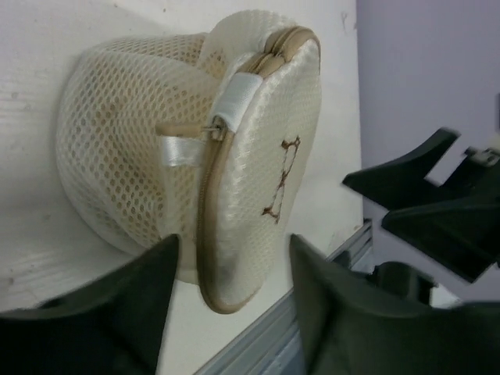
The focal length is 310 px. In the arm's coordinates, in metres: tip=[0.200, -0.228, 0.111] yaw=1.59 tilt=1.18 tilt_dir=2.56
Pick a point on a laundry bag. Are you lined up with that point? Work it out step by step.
Laundry bag: at (205, 162)
Where the gripper would land if lowered vertically: (238, 240)
Gap right in the image ≈ -0.030 m
Gap up in the image ≈ 0.035 m
Image right, in the arm's axes = (cos(yaw), sin(yaw)) = (cos(1.59), sin(1.59)) = (-0.019, 1.000)
Image up, in the arm's axes = (-sin(yaw), cos(yaw)) = (-1.000, -0.019)
Move = gap right · image right + gap up · image up = -0.030 · (-0.019, 1.000) + 0.035 · (-1.000, -0.019) = (-0.034, -0.031) m
Target = tip + move = (0.200, -0.228) + (-0.034, -0.031) = (0.166, -0.259) m
Distance to move = √((-0.034)² + (-0.031)²) = 0.046 m
Lined up (within 0.02 m)? 0.046 ≥ 0.02, so no
